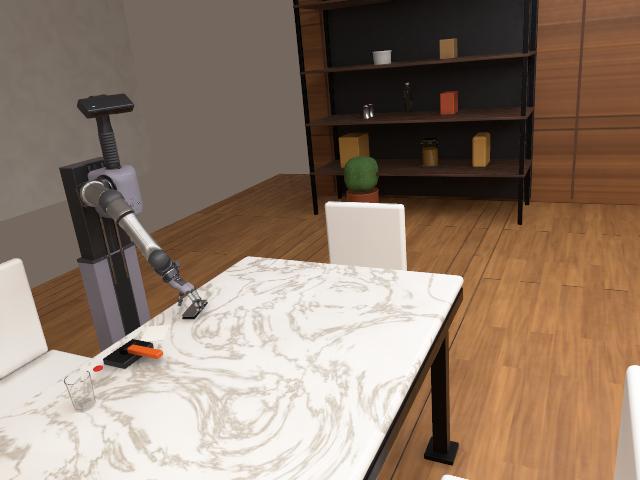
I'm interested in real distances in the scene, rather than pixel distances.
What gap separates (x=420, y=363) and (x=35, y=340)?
5.593ft

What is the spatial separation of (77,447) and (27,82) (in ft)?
22.733

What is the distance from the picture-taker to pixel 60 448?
130.7 cm

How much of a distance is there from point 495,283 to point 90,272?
2607 mm

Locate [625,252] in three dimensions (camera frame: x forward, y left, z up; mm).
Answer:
(4027, -2293, -94)

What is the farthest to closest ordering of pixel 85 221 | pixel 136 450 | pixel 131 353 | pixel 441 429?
pixel 85 221 → pixel 441 429 → pixel 131 353 → pixel 136 450

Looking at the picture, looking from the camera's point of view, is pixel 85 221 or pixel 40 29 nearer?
pixel 85 221

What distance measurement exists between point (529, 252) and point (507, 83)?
1.837 m

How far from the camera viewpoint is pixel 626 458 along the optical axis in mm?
1032

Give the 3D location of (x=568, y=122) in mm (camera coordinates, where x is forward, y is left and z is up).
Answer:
(5062, -2345, 1109)

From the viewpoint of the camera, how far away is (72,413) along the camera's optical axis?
143.9 centimetres

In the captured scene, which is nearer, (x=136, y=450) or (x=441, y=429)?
(x=136, y=450)

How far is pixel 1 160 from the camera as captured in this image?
21.888 feet

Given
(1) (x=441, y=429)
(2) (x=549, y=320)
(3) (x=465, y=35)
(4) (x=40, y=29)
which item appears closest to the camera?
(1) (x=441, y=429)

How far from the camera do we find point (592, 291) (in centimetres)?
347.8

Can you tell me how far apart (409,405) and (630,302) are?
2.477m

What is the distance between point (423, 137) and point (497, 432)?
3834 mm

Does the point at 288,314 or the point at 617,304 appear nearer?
the point at 288,314

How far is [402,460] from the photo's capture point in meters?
2.212

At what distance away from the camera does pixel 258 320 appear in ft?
6.083

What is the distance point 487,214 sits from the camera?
204.62 inches

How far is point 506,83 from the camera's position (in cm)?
511.2

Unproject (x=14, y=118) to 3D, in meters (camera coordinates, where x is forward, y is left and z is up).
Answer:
(6.788, 3.866, 1.538)
